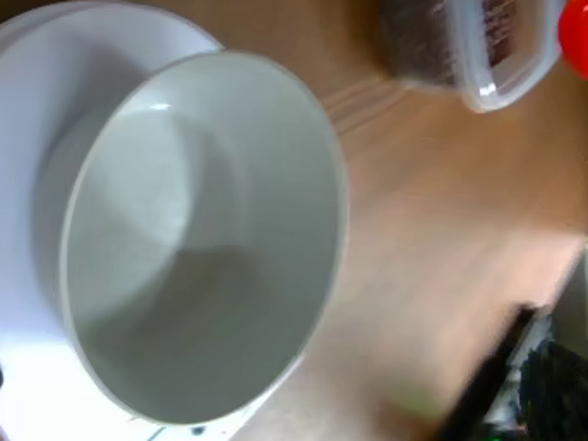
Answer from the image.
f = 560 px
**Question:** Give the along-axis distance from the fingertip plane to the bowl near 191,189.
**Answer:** Approx. 12.5 cm.

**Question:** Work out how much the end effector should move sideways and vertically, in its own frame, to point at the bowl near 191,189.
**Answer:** The gripper should go 3.0 cm to the left and 3.2 cm down.

